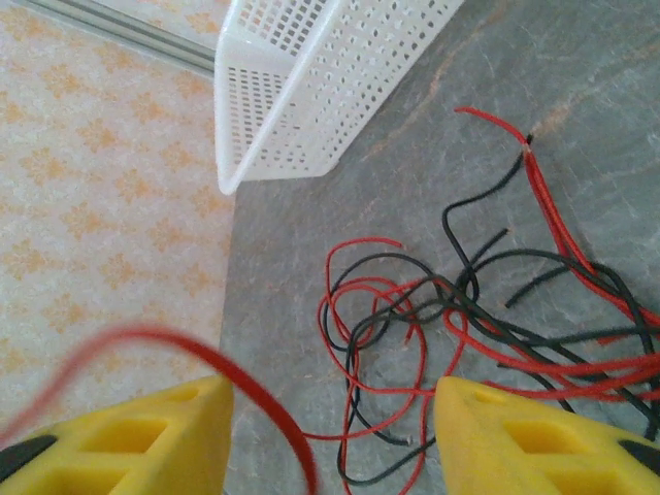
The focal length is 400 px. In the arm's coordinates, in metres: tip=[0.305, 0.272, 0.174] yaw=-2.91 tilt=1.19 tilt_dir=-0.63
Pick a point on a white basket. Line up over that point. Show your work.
White basket: pixel (307, 67)
Spot straight below the gripper: (627, 387)
Gap right in the picture ≈ -0.108 m
Gap up in the picture ≈ 0.202 m
Picture right, in the arm's axes = (cos(yaw), sin(yaw)) = (cos(-2.91), sin(-2.91)) = (-0.973, -0.230)
Picture up, in the arm's axes = (-sin(yaw), cos(yaw)) = (0.230, -0.973)
Move = gap right * picture right + gap up * picture up = -0.108 * (-0.973, -0.230) + 0.202 * (0.230, -0.973) = (0.152, -0.172) m
Target = tip + move = (0.305, 0.272) + (0.152, -0.172) = (0.457, 0.100) m
Length of the move = sqrt(0.152^2 + (-0.172)^2) = 0.230 m
Lined up before moving (within 0.02 m)? 0.230 >= 0.02, so no
